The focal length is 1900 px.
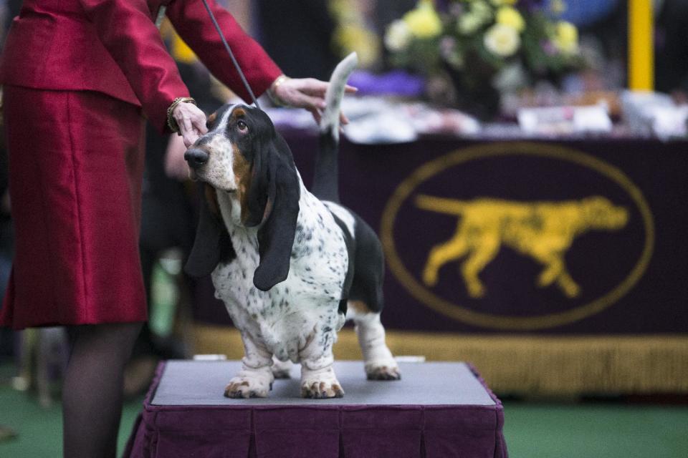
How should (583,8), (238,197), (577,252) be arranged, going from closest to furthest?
(238,197) < (577,252) < (583,8)

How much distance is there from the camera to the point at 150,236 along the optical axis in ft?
22.1

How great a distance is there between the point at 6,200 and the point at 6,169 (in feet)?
0.38

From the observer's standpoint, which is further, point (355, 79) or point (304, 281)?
point (355, 79)

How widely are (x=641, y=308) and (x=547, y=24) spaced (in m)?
1.38

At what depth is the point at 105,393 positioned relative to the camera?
11.5 ft

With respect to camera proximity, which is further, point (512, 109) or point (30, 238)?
point (512, 109)

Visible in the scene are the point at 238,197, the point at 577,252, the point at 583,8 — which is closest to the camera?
the point at 238,197

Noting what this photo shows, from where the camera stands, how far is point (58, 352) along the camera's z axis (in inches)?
277

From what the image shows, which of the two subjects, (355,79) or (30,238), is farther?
(355,79)

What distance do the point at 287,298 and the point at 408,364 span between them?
1.16 metres

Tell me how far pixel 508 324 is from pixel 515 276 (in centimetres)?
17

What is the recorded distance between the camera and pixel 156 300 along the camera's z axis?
12.3 m

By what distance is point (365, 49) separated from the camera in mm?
11148

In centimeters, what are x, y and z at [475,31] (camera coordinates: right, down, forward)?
(49, -75, 716)

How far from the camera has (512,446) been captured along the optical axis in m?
5.43

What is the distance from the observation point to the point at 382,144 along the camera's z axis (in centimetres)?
648

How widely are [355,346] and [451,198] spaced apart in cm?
60

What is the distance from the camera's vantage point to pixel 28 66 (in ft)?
11.1

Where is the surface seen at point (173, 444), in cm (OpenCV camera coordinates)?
(-30, 39, 339)

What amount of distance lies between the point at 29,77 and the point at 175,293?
413 centimetres

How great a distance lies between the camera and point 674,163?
6.41 metres

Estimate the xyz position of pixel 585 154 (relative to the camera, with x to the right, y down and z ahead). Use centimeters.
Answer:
(82, -25, 645)
